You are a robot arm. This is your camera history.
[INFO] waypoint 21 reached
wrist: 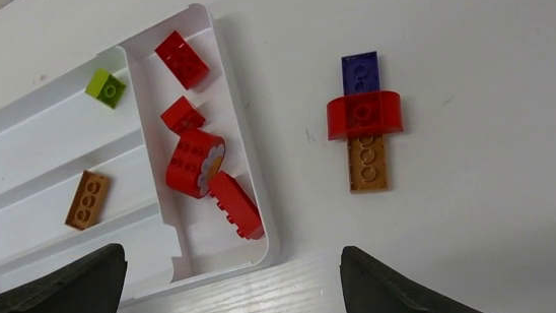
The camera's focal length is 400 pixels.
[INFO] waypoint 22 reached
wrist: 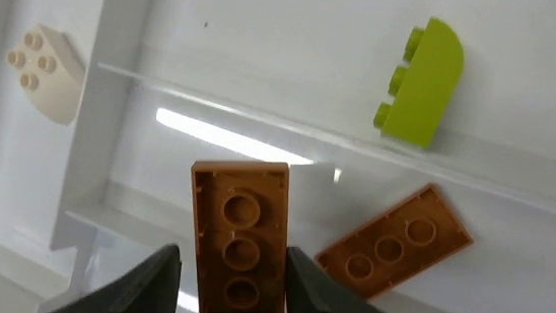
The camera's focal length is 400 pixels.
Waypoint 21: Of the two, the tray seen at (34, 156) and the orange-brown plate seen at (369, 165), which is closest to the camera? the orange-brown plate
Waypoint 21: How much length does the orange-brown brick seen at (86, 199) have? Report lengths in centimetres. around 6.5 centimeters
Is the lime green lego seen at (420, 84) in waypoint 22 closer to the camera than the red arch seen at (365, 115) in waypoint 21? yes
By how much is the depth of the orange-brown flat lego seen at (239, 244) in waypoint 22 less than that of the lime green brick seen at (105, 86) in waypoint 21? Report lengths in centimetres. 29.3 centimeters
